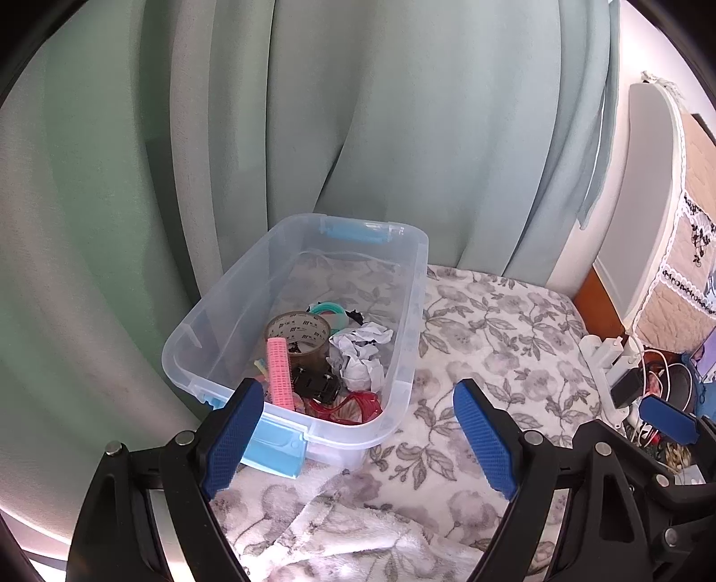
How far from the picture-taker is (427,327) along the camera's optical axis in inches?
17.70

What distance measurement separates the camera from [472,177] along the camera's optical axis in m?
0.394

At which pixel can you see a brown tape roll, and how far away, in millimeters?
(298, 333), 371 millimeters

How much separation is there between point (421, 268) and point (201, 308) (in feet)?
0.779

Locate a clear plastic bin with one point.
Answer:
(405, 308)

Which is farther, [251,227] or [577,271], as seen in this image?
[577,271]

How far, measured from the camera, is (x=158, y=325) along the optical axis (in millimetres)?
320

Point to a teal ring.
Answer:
(331, 309)

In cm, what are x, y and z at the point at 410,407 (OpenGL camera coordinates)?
(7.1, -13.2, -34.5)

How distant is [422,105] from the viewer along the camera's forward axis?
1.000 feet

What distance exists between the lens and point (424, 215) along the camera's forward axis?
0.459 metres

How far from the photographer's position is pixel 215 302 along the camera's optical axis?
25.7cm

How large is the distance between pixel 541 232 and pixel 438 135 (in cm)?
27.9

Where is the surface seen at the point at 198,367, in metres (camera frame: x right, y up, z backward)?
(-0.158, -0.060, -0.236)

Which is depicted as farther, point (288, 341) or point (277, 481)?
point (288, 341)

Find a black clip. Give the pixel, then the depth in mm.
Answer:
[315, 385], 315 mm

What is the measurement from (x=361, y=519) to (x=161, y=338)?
0.359 m

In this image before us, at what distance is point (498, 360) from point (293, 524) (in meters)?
0.376

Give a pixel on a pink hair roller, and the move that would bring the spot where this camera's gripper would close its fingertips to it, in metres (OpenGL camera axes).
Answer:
(279, 371), offset (-0.080, -0.031, -0.141)

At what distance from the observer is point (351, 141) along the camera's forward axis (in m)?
0.357

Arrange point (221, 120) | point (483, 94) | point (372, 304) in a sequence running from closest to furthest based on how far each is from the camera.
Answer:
1. point (221, 120)
2. point (483, 94)
3. point (372, 304)

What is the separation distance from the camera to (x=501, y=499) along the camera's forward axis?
238mm

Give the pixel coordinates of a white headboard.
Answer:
(644, 188)
